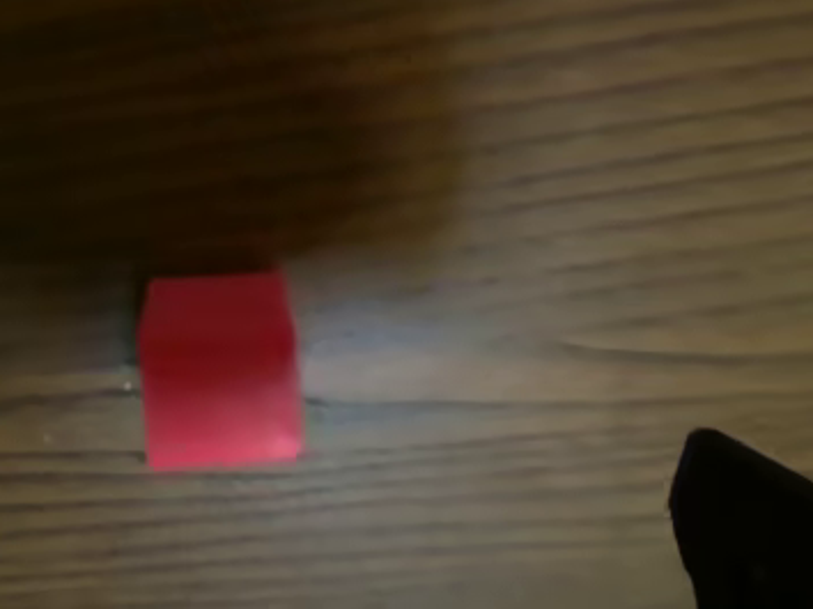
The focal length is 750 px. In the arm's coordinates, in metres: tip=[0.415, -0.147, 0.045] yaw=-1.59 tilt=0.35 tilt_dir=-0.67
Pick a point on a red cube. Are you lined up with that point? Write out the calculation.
Red cube: at (221, 371)
Spot straight below the gripper: (293, 384)
Error right in the image ≈ -0.012 m
Error up in the image ≈ 0.003 m
Image right, in the arm's axes = (cos(yaw), sin(yaw)) = (cos(-1.59), sin(-1.59)) = (-0.019, -1.000)
Image up, in the arm's axes = (-sin(yaw), cos(yaw)) = (1.000, -0.019)
Move = error right * image right + error up * image up = -0.012 * (-0.019, -1.000) + 0.003 * (1.000, -0.019) = (0.003, 0.012) m
New position = tip + move = (0.415, -0.147) + (0.003, 0.012) = (0.418, -0.135) m
Distance to move = sqrt(0.003^2 + 0.012^2) = 0.012 m
Lined up (within 0.02 m)? 0.012 < 0.02, so yes
